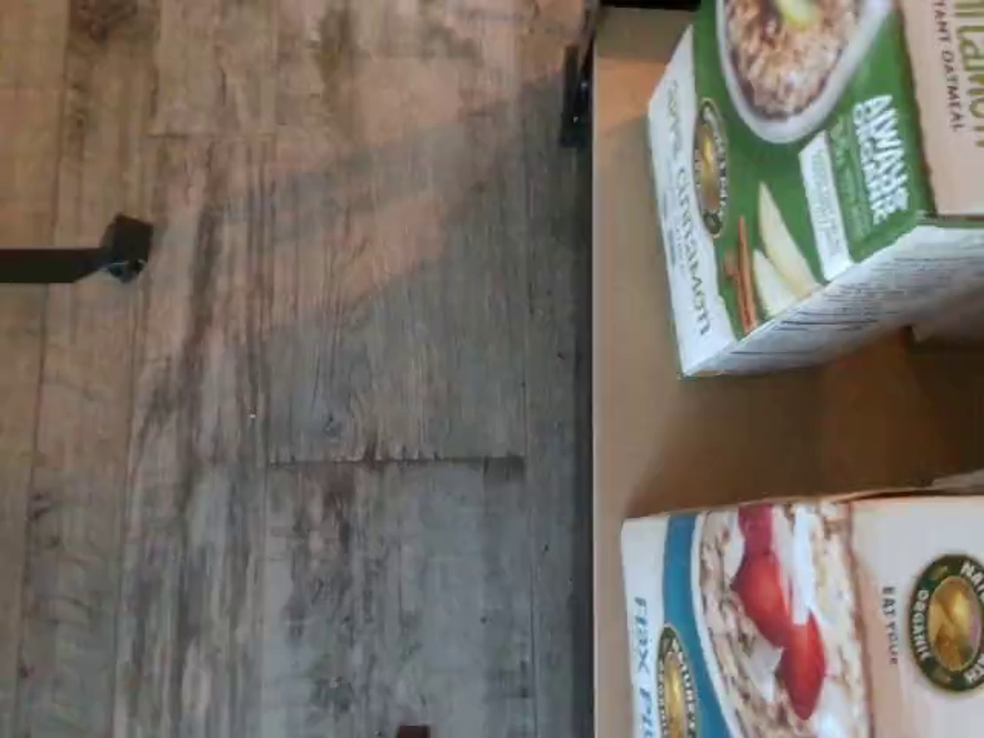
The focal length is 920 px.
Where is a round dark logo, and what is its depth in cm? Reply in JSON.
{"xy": [947, 595], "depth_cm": 19.7}
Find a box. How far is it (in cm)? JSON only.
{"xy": [818, 123], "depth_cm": 24.8}
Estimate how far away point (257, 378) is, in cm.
47.9
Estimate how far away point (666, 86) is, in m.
0.383
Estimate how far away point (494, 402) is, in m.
0.481
